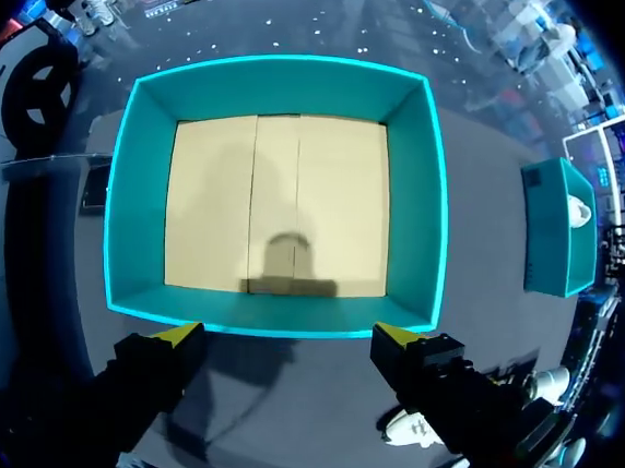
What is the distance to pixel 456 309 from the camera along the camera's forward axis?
356mm

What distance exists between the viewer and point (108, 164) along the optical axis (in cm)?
30.1

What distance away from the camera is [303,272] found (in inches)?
13.00

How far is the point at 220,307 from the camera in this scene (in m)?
0.25

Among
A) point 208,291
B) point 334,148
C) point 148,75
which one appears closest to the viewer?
point 148,75

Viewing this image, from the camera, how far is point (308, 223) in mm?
333

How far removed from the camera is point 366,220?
1.119 ft

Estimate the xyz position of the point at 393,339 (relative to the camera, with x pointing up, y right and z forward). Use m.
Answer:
(-0.043, 0.034, 0.085)

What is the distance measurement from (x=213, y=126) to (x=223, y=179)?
0.10 meters

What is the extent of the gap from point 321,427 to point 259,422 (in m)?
0.12

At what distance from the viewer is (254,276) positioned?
1.064ft

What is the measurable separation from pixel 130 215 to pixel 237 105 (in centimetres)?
21.6

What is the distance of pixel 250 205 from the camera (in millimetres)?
328

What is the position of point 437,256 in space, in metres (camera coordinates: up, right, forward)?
(-0.022, 0.129, 0.213)

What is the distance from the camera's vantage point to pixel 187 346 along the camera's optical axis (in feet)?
0.25

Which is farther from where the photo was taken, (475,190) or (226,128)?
(475,190)

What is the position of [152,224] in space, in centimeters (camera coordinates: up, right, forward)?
(1.7, -23.3, 28.0)

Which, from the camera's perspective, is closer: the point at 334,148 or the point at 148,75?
the point at 148,75

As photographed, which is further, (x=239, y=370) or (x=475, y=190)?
(x=475, y=190)

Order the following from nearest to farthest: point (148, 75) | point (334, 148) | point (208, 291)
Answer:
point (148, 75) → point (208, 291) → point (334, 148)

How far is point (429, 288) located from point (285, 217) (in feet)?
0.70

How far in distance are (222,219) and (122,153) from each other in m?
0.18

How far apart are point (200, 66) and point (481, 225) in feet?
1.71
